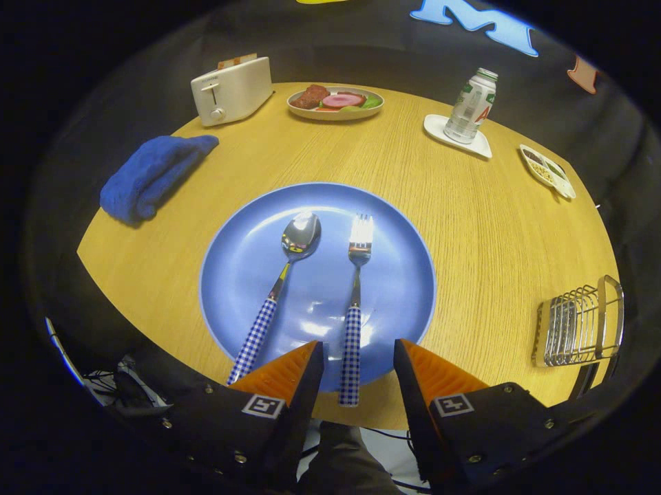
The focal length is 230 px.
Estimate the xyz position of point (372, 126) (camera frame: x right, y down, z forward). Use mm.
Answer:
(68, -254, 349)

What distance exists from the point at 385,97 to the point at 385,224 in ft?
1.576

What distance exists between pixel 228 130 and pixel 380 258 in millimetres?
414

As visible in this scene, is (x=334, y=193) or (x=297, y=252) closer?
(x=297, y=252)

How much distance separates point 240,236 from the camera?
21.3 cm

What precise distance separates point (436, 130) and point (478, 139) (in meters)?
0.094

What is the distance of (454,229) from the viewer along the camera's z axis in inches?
9.09

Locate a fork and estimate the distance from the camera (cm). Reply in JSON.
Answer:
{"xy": [357, 295], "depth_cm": 18.2}

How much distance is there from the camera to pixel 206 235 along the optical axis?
0.767 ft

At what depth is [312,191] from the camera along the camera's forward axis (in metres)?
0.227

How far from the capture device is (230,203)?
25.5 centimetres

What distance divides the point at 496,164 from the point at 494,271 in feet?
0.856

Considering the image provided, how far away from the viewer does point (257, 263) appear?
205mm

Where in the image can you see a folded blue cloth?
(153, 175)

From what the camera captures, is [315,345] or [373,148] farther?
[373,148]

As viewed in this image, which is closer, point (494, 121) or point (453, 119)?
point (453, 119)

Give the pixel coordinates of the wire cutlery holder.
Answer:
(578,323)

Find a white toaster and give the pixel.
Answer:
(233, 89)

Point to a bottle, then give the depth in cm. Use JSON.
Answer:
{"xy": [471, 106], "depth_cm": 24.9}

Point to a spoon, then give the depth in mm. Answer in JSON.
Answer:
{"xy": [279, 281], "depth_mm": 187}

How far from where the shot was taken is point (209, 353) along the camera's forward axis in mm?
170

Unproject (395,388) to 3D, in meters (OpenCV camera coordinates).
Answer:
(0.051, 0.139, 0.151)

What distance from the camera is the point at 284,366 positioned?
10.4cm
